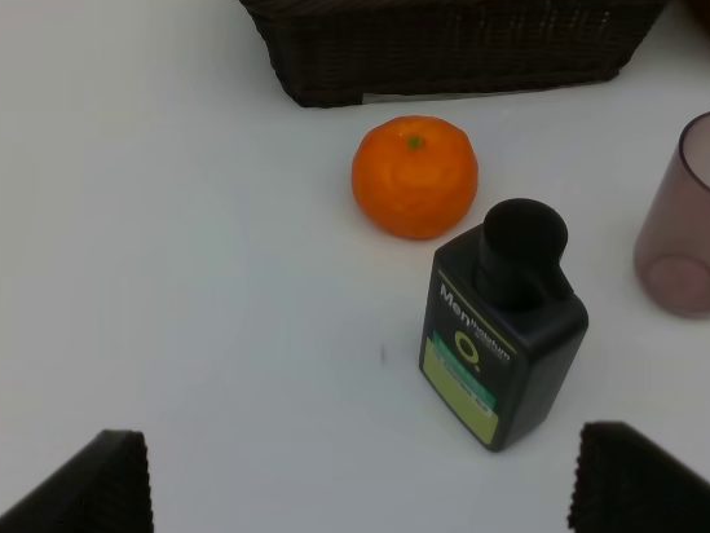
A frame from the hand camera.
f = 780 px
From where this photo was taken, how far away is the black pump bottle at (501, 321)?
(A) 31.9 centimetres
(B) 16.7 centimetres
(C) 60.7 centimetres
A
How much farther than the orange mandarin at (413, 177) is the point at (497, 100) from the camera?
(A) 10.8 centimetres
(B) 5.3 centimetres
A
i need the depth for the mauve cup at (695, 216)
(A) 37.8 centimetres
(B) 61.8 centimetres
(C) 101.2 centimetres
(D) 23.1 centimetres
A
How far do you reckon the dark brown basket at (462, 23) is from the mauve cup at (695, 216)?
(A) 19.0 centimetres
(B) 37.1 centimetres
(C) 5.0 centimetres
(D) 9.7 centimetres
A
